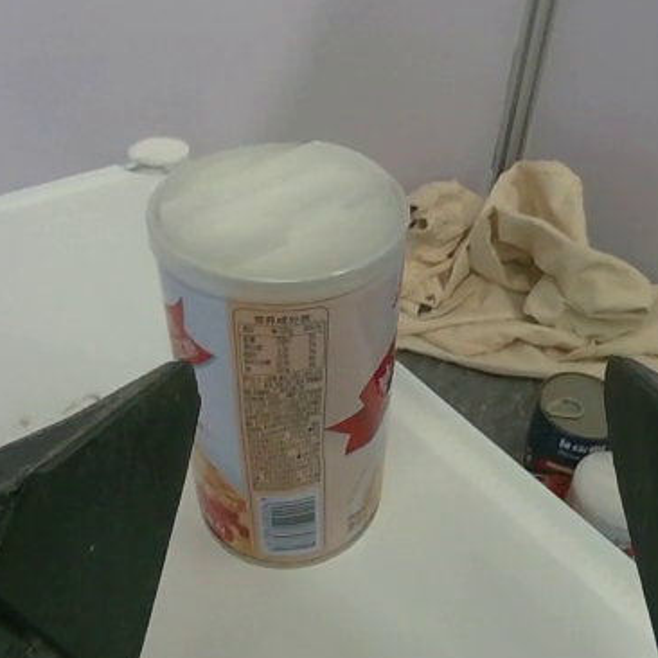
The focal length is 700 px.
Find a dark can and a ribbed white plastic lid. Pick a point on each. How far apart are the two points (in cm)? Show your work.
Dark can: at (567, 426), depth ≈ 56.3 cm
Ribbed white plastic lid: at (286, 223), depth ≈ 16.9 cm
Difference in the image plane ≈ 20.4 cm
Depth difference = 56.3 - 16.9 = 39.4 cm
Distance = √(difference in the image plane² + depth difference²) = √(20.4² + 39.4²) = 44.4 cm
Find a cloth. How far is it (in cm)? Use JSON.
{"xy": [507, 286], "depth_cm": 81.2}
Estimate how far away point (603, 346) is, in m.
0.770
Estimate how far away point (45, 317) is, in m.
0.307
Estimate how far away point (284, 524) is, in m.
0.211
